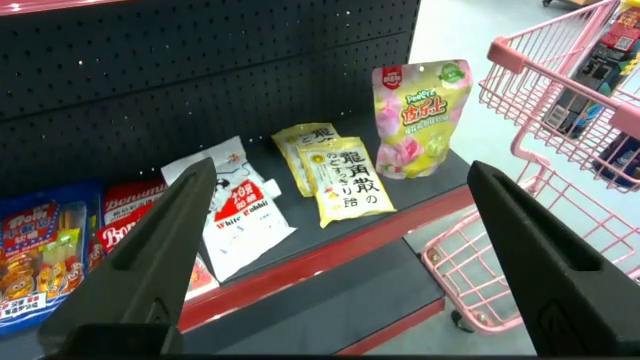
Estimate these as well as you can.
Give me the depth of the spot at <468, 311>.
About 83.1 cm from the camera.
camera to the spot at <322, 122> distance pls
It's roughly 72.7 cm from the lens.
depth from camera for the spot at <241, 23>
52.1 cm or so.
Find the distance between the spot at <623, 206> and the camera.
132.6 cm or so.
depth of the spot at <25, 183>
About 53.2 cm.
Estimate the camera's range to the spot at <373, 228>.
Roughly 54.7 cm from the viewpoint.
